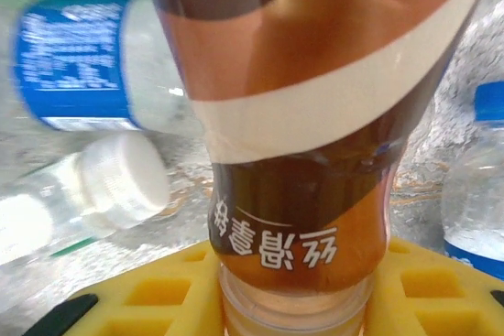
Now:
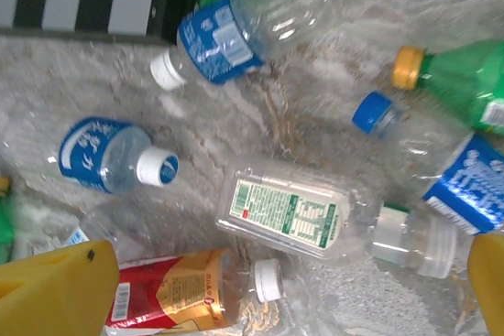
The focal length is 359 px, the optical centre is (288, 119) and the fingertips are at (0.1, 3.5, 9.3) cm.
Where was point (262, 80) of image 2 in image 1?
out of view
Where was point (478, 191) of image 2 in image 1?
[73, 64]
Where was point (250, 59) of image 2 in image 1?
out of view
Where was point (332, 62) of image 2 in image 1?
out of view
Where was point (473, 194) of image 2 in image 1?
[71, 73]
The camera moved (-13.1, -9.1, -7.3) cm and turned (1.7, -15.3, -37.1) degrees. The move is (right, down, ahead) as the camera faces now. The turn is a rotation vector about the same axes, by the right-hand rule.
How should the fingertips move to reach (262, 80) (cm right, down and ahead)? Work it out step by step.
Same point in image 1: out of view, so can't triangulate
Depth ~ 32.0 cm
Right of the camera = (x - centre x) * depth / focal length = (262 - 288) * 32.0 / 359 = -2.3 cm
Down from the camera = (y - centre y) * depth / focal length = (80 - 119) * 32.0 / 359 = -3.5 cm
Offset = (right, down, depth) - fingertips = (-2.3, -3.5, 32.0) - (0.1, 3.5, 9.3) = (-2.4, -7.0, 22.7) cm
Between the fingers? no
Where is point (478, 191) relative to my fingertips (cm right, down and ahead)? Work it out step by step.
Same point in image 1: (73, 64)
Lens distortion: small
Corrected for the turn = (73, 64) rotated by (-1.7, 15.3, 37.1) degrees = (246, 0)
Shift in x = 246 - 478 = -232 px
Pixels from centre = 246 - 288 = -42 px
Depth = (focal length * move right - pixels from centre * move ahead) / shift = (359 * (-13.1) - (-42) * (-7.3)) / (-232) = (-4702.9 - 306.6) / (-232) = -5009.5 / (-232) = 21.6 cm
Right of the camera = (x - centre x) * depth / focal length = (478 - 288) * 21.6 / 359 = 11.4 cm
Down from the camera = (y - centre y) * depth / focal length = (191 - 119) * 21.6 / 359 = 4.3 cm
Offset = (right, down, depth) - fingertips = (11.4, 4.3, 21.6) - (0.1, 3.5, 9.3) = (11.3, 0.8, 12.3) cm
Between the fingers? no
